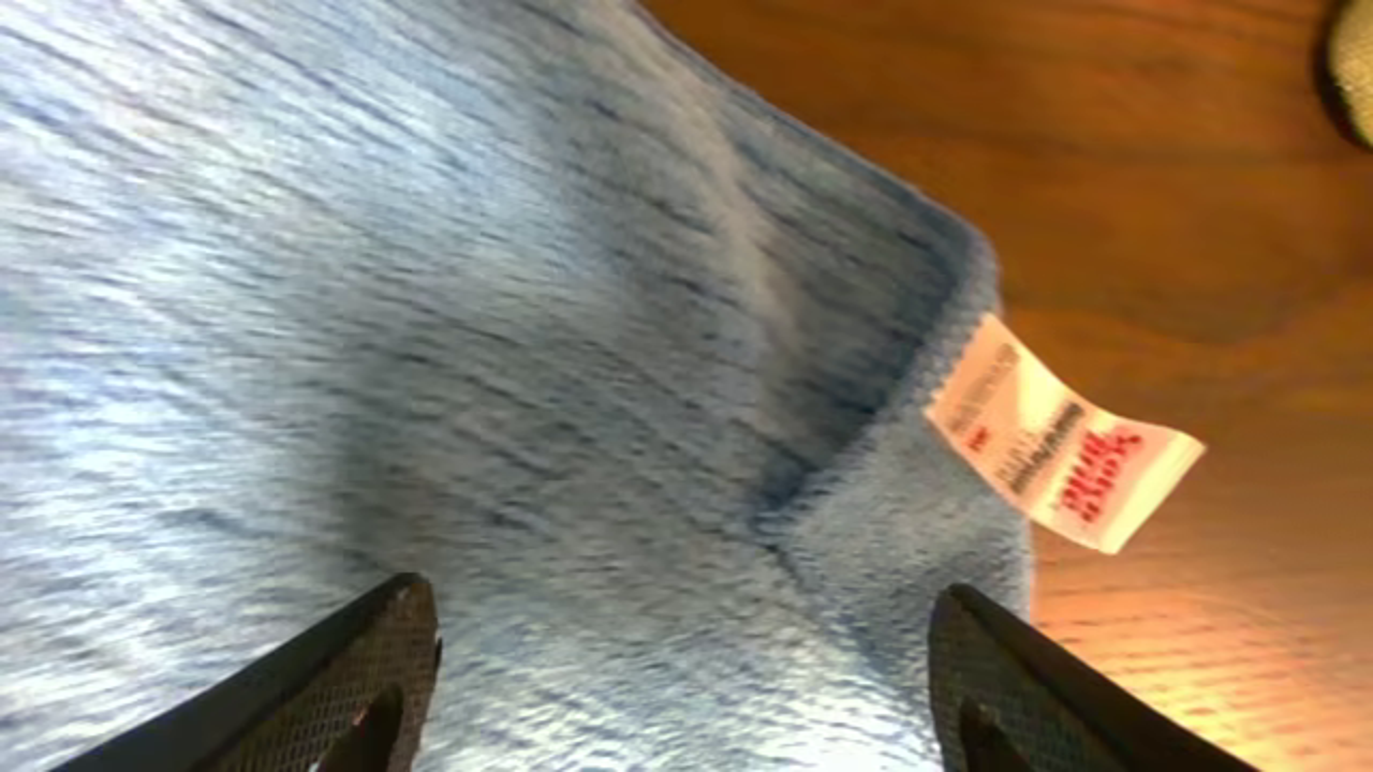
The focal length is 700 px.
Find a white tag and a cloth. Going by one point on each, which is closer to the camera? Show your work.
White tag: pixel (1084, 468), depth ≈ 13.0 cm
Cloth: pixel (479, 318), depth ≈ 10.7 cm
Depths: 10.7 < 13.0
Closer to the camera: cloth
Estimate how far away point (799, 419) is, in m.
0.120
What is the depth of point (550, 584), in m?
0.111
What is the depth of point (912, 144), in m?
0.127
